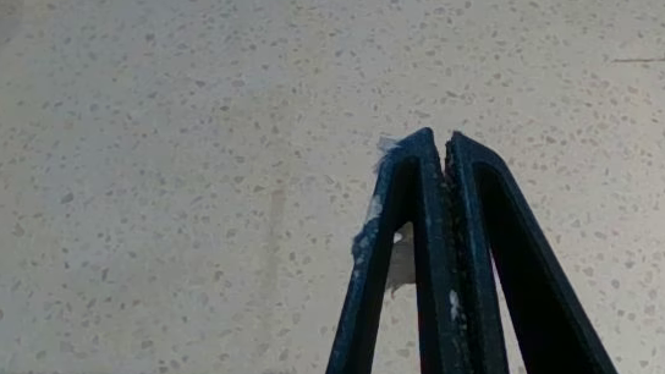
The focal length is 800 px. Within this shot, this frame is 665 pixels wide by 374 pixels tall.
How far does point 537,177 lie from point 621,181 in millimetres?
34

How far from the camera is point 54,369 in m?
0.287

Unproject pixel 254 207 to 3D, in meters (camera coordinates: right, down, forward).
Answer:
(-0.031, 0.008, 0.318)

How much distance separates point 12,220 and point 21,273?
2.5 centimetres

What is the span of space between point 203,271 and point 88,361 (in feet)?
0.170

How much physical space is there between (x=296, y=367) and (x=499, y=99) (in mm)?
146

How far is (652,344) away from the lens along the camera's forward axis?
0.281 meters

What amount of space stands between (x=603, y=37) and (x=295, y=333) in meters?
0.199

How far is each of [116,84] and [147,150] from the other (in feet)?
0.132

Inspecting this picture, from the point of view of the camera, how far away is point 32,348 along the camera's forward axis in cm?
29.1

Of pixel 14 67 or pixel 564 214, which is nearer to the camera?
pixel 564 214

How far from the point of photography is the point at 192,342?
0.290 meters

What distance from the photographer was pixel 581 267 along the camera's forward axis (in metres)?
0.295

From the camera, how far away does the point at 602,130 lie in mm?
332

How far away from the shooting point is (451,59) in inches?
13.99

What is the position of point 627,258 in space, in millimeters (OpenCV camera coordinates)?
(114, 27, 300)

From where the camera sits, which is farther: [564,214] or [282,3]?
[282,3]

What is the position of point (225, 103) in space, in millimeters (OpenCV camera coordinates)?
(-46, -37, 346)

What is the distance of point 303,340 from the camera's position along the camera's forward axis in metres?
0.288

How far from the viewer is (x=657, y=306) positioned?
0.289m
